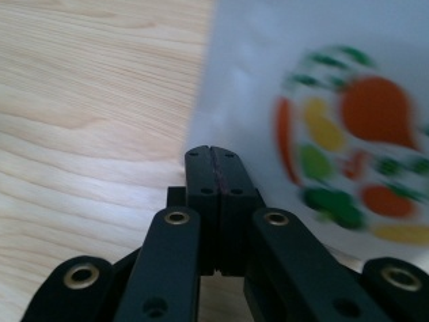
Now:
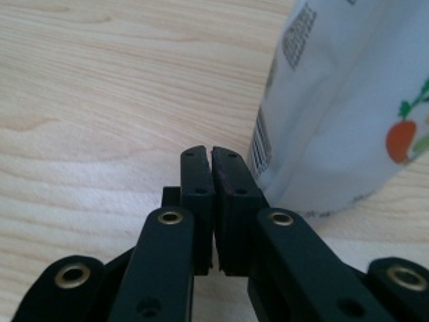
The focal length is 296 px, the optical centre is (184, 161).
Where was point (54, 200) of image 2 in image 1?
[106, 196]
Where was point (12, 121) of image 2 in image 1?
[63, 119]
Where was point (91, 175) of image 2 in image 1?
[141, 174]
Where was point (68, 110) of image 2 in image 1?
[116, 110]
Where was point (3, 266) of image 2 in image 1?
[58, 259]
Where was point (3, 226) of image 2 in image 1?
[57, 219]
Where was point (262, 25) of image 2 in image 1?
hidden
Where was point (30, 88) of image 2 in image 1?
[79, 89]
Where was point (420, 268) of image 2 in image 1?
on the gripper
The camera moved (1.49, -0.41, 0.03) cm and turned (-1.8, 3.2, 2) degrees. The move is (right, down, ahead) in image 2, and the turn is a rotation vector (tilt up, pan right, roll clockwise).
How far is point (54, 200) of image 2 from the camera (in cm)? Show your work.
In image 1: (106, 196)
Lens distortion: small
Without the rotation = (106, 196) rotated by (1.8, -3.2, -2) degrees = (89, 190)
Disparity in x = 89 − 54 = 35 px
Pixels from centre = 89 − 184 = -95 px
Depth = (focal length × move right − pixels from centre × move ahead) ÷ disparity = (296 × 1.49 − (-95) × 0.03) ÷ 35 = (441.04 − (-2.85)) ÷ 35 = 443.89 ÷ 35 = 12.7 cm
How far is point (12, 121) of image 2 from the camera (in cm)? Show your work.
In image 1: (63, 119)
Lens distortion: small
Without the rotation = (63, 119) rotated by (1.8, -3.2, -2) degrees = (41, 113)
Disparity in x = 41 − 12 = 29 px
Pixels from centre = 41 − 184 = -143 px
Depth = (focal length × move right − pixels from centre × move ahead) ÷ disparity = (296 × 1.49 − (-143) × 0.03) ÷ 29 = (441.04 − (-4.29)) ÷ 29 = 445.33 ÷ 29 = 15.4 cm
